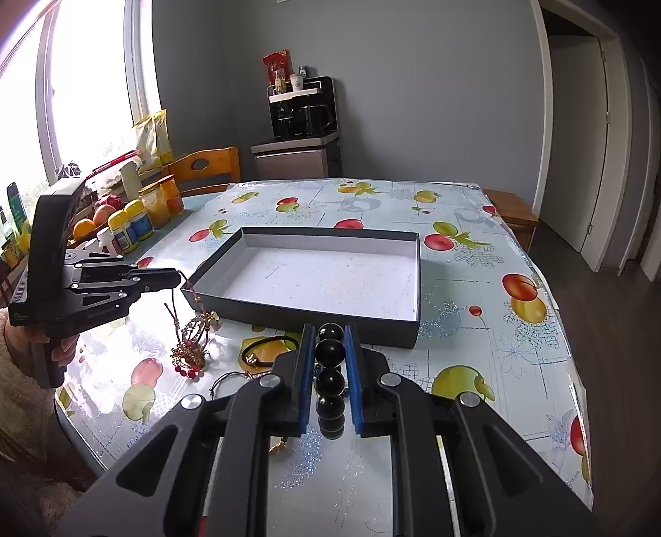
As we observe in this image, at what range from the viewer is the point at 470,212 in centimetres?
47.1

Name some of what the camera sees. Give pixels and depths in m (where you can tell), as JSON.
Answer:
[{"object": "coffee machine", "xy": [300, 136], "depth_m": 1.172}, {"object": "dark bead bracelet", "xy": [329, 351]}, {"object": "wooden chair", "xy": [207, 167], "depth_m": 0.859}]

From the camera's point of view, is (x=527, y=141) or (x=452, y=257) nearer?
(x=452, y=257)

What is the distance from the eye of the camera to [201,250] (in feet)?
1.51

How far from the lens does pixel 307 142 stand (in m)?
1.10

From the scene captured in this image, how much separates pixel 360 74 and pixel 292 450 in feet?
5.11

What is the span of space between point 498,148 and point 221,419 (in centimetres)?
164.3

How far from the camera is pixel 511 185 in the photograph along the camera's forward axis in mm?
1196

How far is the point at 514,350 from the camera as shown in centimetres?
21.0

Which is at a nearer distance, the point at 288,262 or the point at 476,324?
the point at 476,324

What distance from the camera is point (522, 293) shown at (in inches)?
10.71

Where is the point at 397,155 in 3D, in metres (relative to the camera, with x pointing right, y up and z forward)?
(0.407, 0.672, 1.339)

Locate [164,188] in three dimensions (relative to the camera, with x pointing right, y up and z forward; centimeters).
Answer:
(-47.7, 24.1, 60.7)

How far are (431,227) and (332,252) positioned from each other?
0.19 meters

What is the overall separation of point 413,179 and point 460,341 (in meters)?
1.37

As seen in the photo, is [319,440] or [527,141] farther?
[527,141]

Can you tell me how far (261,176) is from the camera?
1.25 metres

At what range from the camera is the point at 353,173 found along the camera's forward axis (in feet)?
4.85
